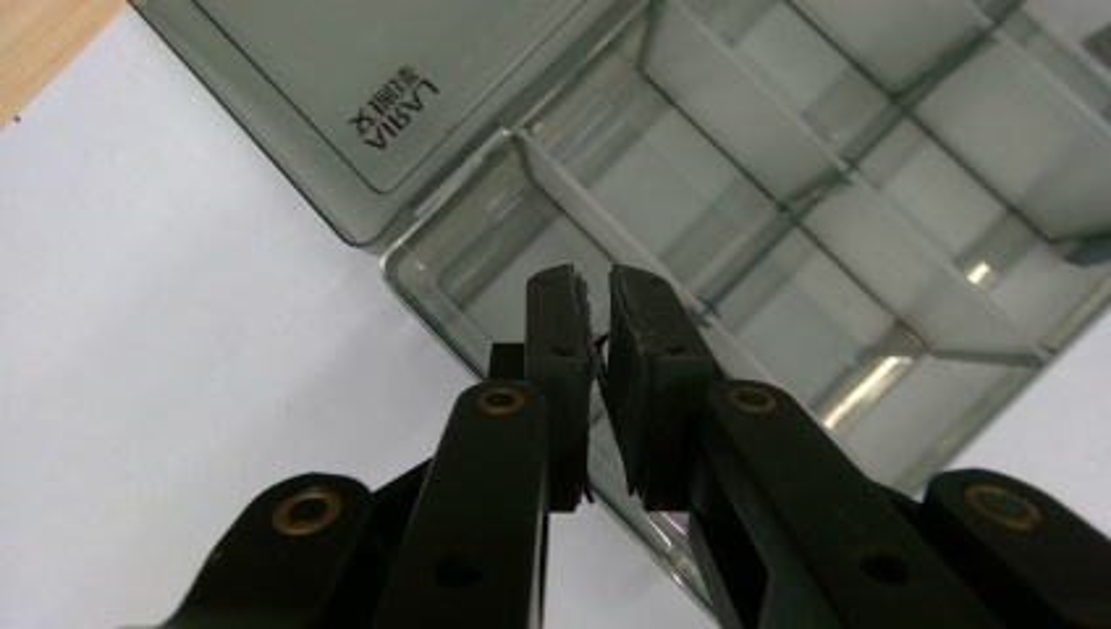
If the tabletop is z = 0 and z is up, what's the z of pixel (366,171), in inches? 0.8
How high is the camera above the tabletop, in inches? 7.0
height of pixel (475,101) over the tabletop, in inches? 0.8
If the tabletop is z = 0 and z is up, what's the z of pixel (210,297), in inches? 0.0
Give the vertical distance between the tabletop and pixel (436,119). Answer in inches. 0.8
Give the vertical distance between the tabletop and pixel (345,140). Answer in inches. 0.7
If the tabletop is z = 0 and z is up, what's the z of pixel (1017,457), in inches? 0.0
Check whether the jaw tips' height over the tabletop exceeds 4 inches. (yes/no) No
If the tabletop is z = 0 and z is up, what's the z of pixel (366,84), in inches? 0.7
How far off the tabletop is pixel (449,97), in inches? 0.8
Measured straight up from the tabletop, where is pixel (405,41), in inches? 0.7
